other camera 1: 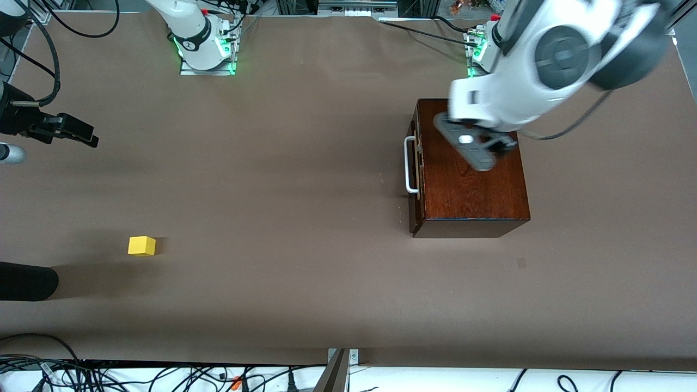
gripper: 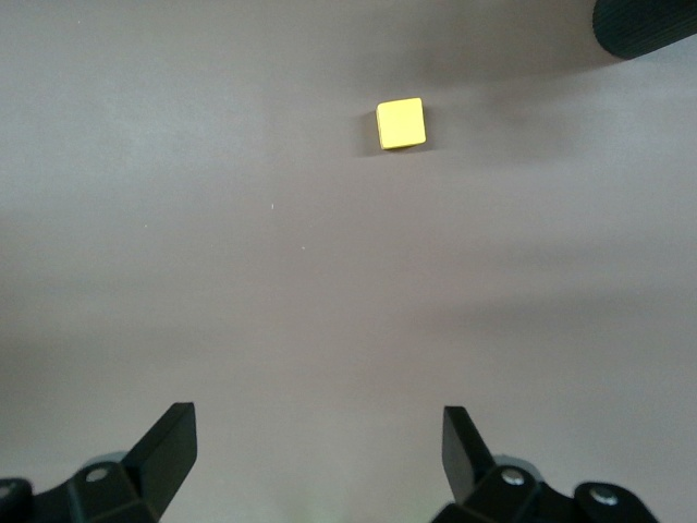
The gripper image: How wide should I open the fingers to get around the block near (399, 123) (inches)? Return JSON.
{"result_in": 2.1}
